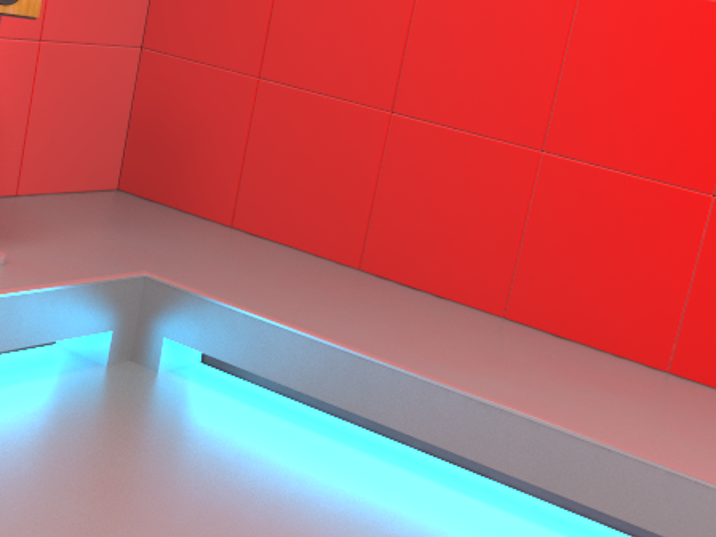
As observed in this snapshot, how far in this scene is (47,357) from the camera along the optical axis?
3762 millimetres

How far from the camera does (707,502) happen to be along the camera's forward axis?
10.2 feet

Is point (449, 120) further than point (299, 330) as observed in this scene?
Yes

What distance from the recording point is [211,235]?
14.7ft

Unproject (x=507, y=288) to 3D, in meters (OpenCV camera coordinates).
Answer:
(0.43, 0.06, 4.17)

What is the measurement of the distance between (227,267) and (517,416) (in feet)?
3.73

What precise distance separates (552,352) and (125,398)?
46.1 inches

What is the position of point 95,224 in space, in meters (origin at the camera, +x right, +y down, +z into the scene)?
(-0.80, -0.13, 4.29)

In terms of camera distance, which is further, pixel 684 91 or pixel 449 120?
pixel 449 120

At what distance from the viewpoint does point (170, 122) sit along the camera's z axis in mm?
4737

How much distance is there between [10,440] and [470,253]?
160cm

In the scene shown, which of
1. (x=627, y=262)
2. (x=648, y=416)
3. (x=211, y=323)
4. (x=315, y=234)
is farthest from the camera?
(x=315, y=234)

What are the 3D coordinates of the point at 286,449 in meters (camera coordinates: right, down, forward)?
(-0.17, 0.44, 3.46)

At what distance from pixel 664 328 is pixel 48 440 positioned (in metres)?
1.72

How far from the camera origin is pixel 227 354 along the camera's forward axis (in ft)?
12.2

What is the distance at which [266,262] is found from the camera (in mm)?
4257

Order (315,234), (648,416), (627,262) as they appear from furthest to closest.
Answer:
(315,234)
(627,262)
(648,416)

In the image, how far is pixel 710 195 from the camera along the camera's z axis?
3847 mm

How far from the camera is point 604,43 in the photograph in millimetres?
3954

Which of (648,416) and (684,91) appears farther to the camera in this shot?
(684,91)

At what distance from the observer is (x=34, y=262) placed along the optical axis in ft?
12.2

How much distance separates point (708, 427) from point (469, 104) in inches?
47.6

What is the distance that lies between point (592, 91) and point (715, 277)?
61 cm
